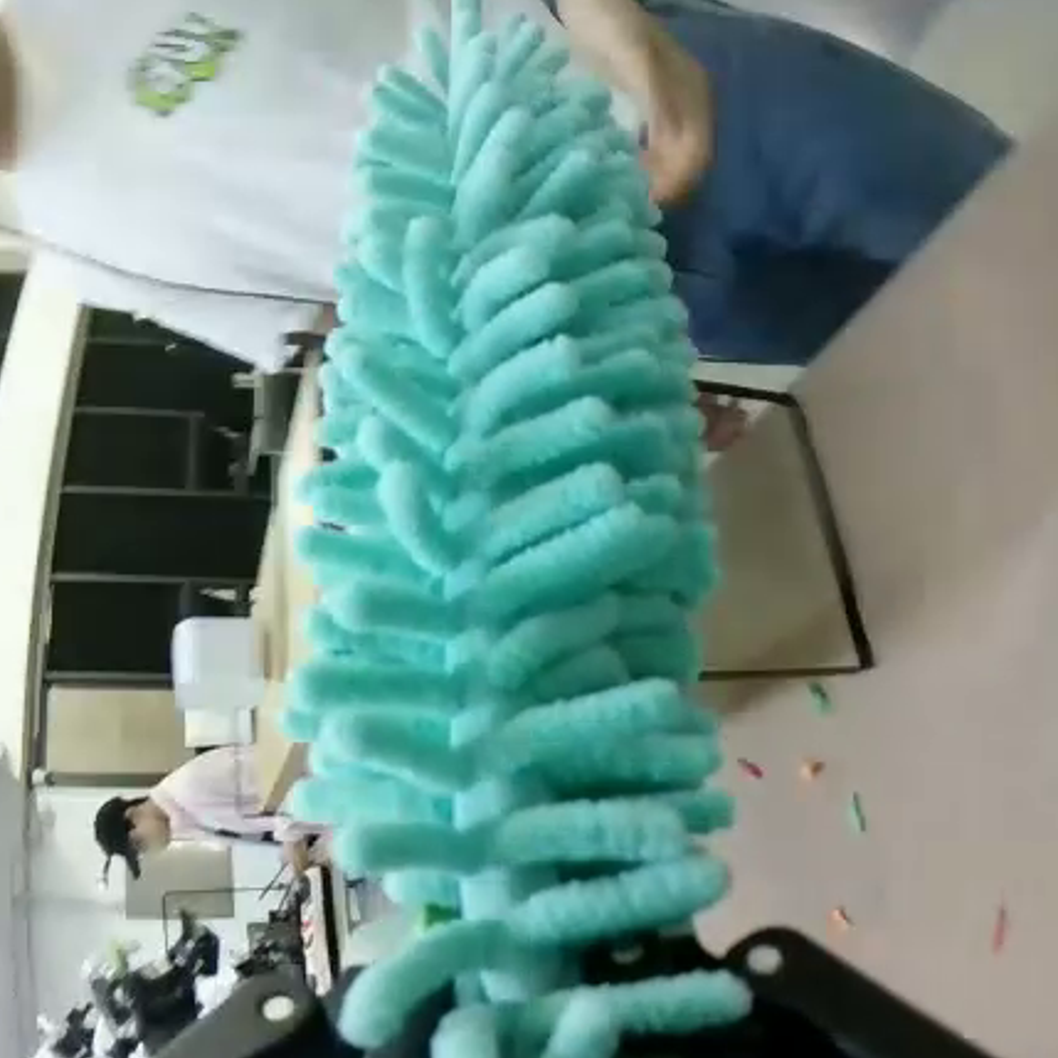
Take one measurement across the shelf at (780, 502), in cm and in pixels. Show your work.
True size ≈ 20.6 cm
Edges: (776, 393), (788, 676)
Size in pixels = √((788 − 776)² + (676 − 393)²) = 283 px
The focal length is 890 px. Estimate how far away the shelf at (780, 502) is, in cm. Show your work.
Distance from the camera = focal length × true size / size in pixels = 890 × 20.6 / 283 = 64.8 cm
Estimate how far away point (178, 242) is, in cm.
63.4
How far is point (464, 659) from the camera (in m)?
0.118
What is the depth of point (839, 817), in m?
0.545
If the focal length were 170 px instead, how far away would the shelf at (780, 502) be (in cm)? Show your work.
Distance from the camera = focal length × true size / size in pixels = 170 × 20.6 / 283 = 12.4 cm
